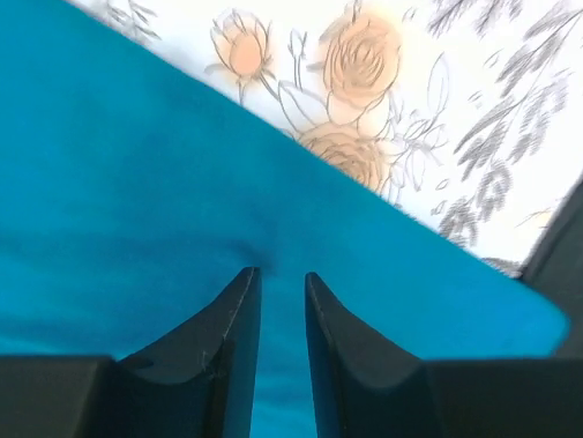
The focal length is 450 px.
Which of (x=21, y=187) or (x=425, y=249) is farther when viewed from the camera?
(x=425, y=249)

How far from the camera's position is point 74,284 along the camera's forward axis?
0.509ft

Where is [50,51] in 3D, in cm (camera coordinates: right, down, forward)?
(-6.5, -4.5, 12.1)

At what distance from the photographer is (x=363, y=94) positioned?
6.03 inches

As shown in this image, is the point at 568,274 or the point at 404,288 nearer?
the point at 404,288

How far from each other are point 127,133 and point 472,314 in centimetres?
17.0

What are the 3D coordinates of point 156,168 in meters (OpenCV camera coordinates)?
(-0.043, -0.016, 0.143)

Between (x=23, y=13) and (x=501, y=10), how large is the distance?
144 mm

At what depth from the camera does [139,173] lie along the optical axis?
14.2 centimetres

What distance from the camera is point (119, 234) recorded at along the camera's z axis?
0.149 metres

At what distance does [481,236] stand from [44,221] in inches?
6.73

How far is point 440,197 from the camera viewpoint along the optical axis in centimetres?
18.2

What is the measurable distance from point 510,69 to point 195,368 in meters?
0.151

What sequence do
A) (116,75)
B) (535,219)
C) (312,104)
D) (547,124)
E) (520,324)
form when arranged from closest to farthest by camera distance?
(116,75) → (312,104) → (547,124) → (535,219) → (520,324)

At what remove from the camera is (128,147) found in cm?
13.8

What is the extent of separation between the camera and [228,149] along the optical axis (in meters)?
0.145

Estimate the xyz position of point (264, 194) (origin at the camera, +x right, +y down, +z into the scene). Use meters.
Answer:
(-0.009, -0.008, 0.155)

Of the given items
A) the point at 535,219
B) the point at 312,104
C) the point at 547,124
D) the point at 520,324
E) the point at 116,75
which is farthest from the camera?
the point at 520,324

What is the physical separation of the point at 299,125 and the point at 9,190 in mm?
93

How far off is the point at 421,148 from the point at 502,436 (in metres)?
0.149

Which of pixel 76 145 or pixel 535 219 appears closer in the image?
pixel 76 145

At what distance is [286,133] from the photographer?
153 mm

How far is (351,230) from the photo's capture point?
172mm
